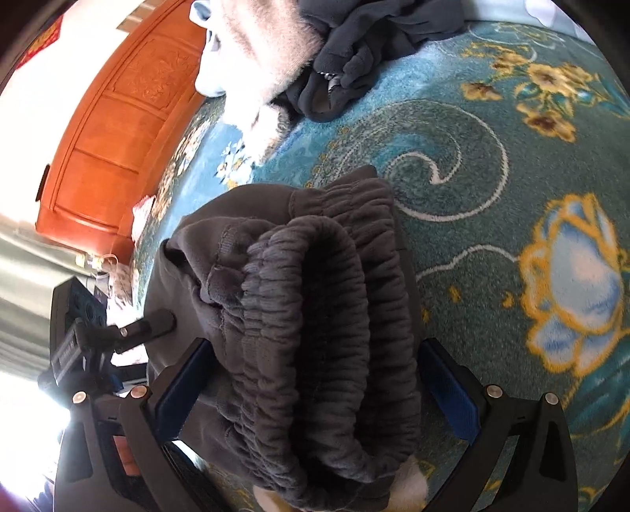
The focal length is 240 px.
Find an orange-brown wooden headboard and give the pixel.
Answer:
[117,138]

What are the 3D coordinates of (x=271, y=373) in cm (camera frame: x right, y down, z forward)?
(-1.4, 3.3, 7.0)

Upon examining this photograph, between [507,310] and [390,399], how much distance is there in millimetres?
65

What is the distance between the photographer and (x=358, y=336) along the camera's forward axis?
0.263 ft

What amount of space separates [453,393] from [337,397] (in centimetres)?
4.4

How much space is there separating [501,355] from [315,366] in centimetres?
8.2

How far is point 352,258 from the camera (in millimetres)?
84

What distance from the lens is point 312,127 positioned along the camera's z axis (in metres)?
0.21

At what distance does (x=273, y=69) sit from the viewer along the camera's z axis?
166mm

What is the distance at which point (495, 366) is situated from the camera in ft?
0.26

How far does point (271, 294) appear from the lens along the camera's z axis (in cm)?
7.6

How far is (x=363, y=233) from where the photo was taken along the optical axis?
0.10 metres

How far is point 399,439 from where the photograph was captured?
0.07 meters

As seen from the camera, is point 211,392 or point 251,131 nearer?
point 211,392

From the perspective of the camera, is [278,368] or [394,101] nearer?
[278,368]

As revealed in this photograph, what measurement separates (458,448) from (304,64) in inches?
11.30

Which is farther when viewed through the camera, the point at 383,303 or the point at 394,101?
the point at 394,101

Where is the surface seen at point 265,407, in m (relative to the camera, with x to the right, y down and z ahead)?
(-0.016, 0.045, 0.068)
